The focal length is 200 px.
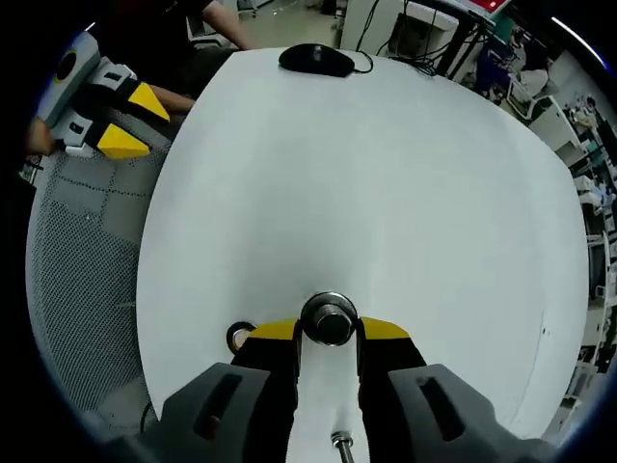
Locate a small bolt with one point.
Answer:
(341,444)

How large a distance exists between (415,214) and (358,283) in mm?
88

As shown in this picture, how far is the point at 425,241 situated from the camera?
17.7 centimetres

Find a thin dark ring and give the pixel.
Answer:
[239,337]

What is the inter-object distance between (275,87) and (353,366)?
332 mm

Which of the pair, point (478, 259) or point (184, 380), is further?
point (478, 259)

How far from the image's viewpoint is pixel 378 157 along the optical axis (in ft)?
0.652

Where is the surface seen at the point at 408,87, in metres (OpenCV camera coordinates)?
(0.139, -0.228, 0.243)

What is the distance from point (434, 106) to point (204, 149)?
32.6 centimetres

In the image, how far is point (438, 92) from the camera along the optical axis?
0.251 meters

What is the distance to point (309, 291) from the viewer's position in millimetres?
160

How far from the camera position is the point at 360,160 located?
0.196 m

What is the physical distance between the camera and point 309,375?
0.461ft

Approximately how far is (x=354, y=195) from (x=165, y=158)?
240mm

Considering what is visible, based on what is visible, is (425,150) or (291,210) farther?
(425,150)

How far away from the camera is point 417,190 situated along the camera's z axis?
0.191 metres

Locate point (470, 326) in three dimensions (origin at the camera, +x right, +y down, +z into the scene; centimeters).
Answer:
(16.1, 10.3, 15.6)

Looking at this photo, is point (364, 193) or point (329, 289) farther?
point (364, 193)

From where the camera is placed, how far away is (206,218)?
0.563 feet
